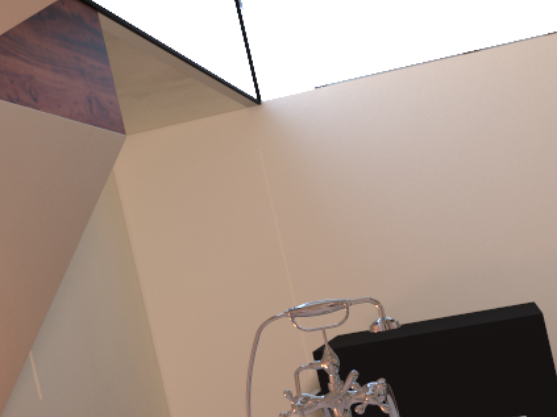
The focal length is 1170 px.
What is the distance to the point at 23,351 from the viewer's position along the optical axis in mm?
3282

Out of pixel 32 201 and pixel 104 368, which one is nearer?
pixel 32 201

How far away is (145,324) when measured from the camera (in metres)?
5.73

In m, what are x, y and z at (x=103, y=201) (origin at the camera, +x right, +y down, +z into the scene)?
(-0.84, -0.03, 5.55)

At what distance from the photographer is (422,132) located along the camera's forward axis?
5583 millimetres

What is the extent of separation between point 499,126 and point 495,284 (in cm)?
72

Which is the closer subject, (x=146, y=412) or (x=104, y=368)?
(x=104, y=368)

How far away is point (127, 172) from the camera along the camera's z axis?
229 inches

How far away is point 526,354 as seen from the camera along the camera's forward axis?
4.39 metres

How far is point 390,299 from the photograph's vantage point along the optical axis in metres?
5.58

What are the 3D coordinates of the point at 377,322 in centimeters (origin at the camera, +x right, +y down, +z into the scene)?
(21, 25, 252)

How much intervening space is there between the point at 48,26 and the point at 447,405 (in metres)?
2.30

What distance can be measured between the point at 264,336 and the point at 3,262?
2.96 m

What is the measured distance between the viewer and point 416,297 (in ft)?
18.3

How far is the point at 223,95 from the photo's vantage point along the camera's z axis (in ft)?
17.2

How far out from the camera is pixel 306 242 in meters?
5.66

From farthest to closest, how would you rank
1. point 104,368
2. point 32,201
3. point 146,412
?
point 146,412 → point 104,368 → point 32,201

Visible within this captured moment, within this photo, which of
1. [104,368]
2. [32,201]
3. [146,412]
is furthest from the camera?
[146,412]

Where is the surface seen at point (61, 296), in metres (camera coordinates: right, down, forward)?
(-0.88, 0.36, 4.69)

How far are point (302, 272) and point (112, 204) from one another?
981 mm

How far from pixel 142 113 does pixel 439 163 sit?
140 cm

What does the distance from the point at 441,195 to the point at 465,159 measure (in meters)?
0.19

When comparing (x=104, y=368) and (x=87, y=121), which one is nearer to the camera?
(x=87, y=121)
